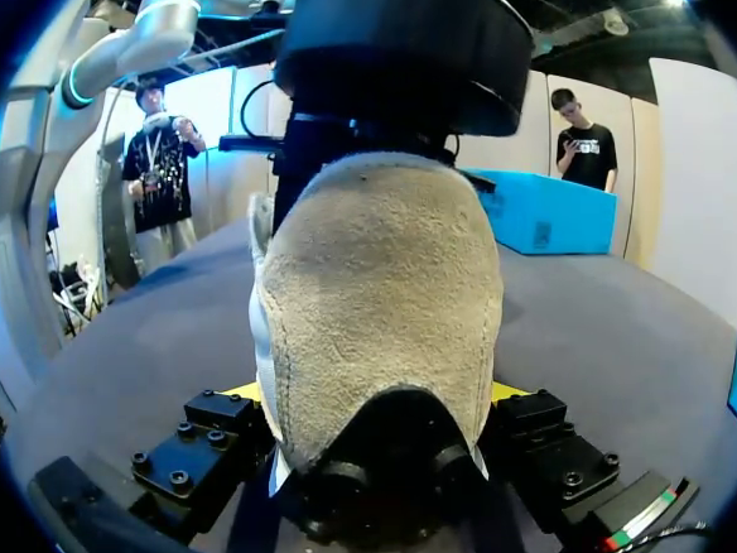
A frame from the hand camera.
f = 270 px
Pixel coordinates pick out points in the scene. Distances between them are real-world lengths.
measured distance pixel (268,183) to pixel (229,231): 140.9 centimetres
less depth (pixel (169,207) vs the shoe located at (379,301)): The shoe located at (379,301)
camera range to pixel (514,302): 24.6 centimetres
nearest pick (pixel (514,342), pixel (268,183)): Pixel (514,342)
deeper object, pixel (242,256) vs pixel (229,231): Pixel (229,231)
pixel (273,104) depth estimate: 157.3 centimetres
